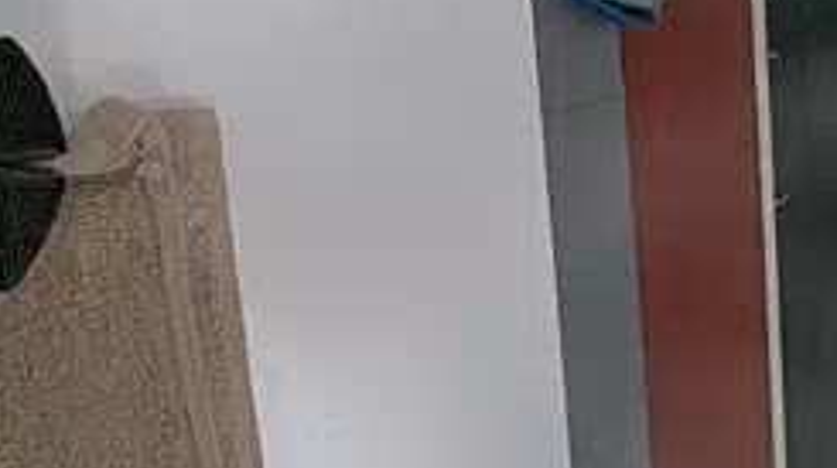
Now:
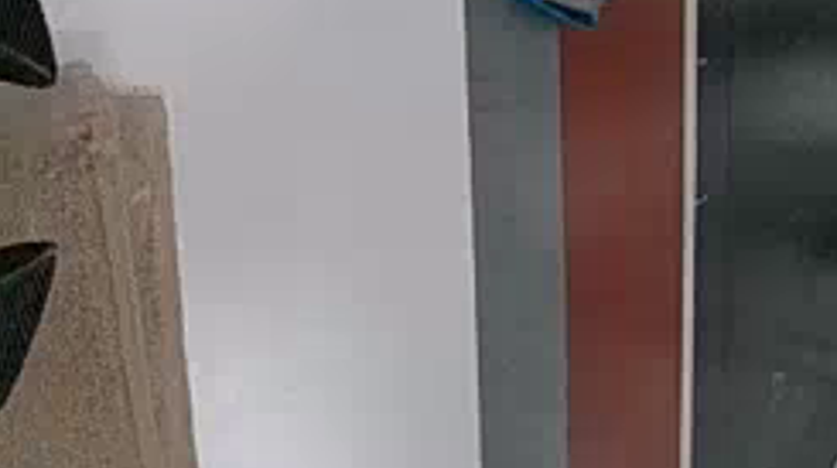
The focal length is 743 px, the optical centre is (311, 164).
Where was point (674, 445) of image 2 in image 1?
[767, 461]
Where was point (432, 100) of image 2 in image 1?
[500, 82]
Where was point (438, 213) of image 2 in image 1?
[513, 205]
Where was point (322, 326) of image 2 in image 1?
[393, 329]
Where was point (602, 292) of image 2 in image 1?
[680, 299]
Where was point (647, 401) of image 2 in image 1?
[734, 414]
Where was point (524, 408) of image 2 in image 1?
[602, 424]
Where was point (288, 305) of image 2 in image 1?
[355, 307]
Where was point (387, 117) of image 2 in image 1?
[453, 101]
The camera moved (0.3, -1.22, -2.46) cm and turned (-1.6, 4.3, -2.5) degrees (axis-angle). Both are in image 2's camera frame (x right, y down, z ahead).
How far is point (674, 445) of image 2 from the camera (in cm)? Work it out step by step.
Same point in image 1: (767, 461)
Lens distortion: small
Without the rotation = (767, 461) rotated by (1.6, -4.3, 2.5) degrees = (677, 443)
Parallax in x = 677 - 674 = 3 px, too small to triangulate
Estimated depth ≈ 276.8 cm
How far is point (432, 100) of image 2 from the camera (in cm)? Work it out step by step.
Same point in image 1: (500, 82)
Lens distortion: small
Without the rotation = (500, 82) rotated by (1.6, -4.3, 2.5) degrees = (446, 69)
Parallax in y = 69 - 100 = -31 px
Pixels from centre = 69 - 164 = -95 px
Depth = (focal length * move down - pixels from centre * move ahead) / parallax = (743 * (-1.22) - (-95) * (-2.46)) / (-31) = (-906.46 - 233.7) / (-31) = -1140.16 / (-31) = 36.8 cm
